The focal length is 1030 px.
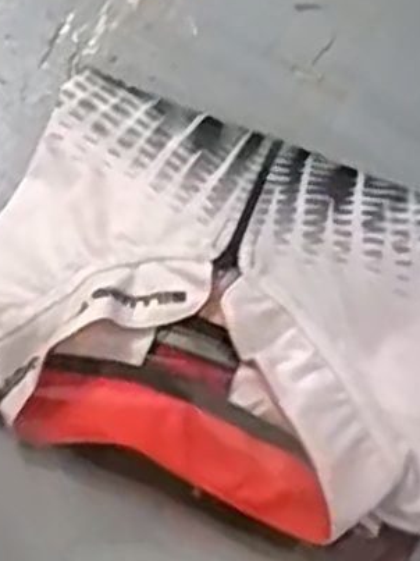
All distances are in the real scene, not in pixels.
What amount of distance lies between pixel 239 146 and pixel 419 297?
10.9cm

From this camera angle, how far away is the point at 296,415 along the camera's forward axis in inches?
17.51

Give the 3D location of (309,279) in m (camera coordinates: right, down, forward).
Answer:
(0.045, -0.001, 0.477)

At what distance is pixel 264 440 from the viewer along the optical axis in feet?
1.435

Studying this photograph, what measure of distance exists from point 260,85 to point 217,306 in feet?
0.504

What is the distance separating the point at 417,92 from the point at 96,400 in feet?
0.820

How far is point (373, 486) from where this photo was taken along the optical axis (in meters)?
0.431

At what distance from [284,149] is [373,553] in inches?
7.27

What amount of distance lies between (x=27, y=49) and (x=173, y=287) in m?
0.184

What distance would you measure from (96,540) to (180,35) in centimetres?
28.1

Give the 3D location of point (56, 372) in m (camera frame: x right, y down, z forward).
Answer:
(-0.067, 0.040, 0.453)

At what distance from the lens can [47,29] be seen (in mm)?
569

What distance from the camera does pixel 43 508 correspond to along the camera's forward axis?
443mm

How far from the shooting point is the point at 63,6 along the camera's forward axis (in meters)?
0.577

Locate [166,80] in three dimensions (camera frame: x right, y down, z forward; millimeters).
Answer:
(-24, -110, 559)

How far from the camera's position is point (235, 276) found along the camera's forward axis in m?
0.470

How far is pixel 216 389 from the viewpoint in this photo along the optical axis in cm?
45.4

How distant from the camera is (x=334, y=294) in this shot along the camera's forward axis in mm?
476
